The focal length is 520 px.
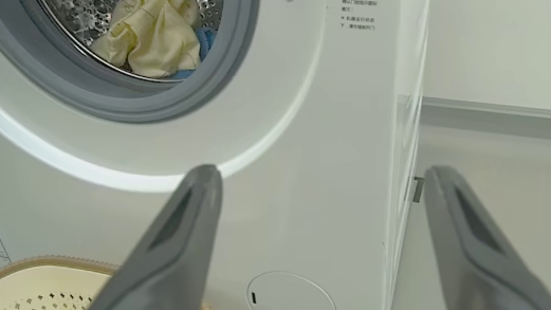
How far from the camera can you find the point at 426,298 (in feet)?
2.370

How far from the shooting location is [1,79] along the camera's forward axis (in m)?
0.603

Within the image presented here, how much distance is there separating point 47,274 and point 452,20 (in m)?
0.848

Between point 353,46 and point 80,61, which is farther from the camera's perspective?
point 80,61

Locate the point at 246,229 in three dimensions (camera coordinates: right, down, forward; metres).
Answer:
(-0.031, 0.082, 0.571)

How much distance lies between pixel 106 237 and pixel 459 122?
2.850 ft

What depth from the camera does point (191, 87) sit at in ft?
1.714

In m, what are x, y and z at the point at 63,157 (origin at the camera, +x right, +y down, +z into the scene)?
(-0.246, 0.003, 0.619)

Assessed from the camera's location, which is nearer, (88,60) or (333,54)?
(333,54)

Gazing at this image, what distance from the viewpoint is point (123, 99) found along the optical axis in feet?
1.840

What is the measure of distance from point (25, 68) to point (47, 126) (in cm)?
6.8

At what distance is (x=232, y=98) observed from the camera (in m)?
0.519

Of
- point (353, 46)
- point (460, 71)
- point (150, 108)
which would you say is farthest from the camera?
point (460, 71)

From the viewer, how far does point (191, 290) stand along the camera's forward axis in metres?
0.092

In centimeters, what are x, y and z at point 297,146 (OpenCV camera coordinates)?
(2.2, -0.8, 49.7)

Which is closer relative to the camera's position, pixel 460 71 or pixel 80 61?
pixel 80 61

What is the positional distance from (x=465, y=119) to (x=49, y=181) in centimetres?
93.5

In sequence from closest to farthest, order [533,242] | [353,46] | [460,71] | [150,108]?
1. [353,46]
2. [150,108]
3. [533,242]
4. [460,71]

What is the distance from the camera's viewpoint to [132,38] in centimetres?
64.9

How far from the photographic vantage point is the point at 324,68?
17.74 inches

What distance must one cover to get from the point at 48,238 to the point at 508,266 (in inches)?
27.15

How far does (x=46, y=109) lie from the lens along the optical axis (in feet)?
1.978

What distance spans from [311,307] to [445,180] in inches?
20.69
